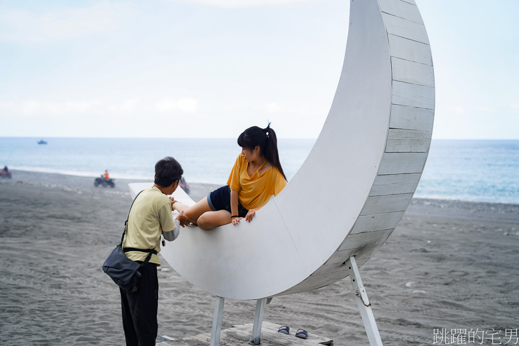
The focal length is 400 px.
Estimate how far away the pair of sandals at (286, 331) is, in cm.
379.8
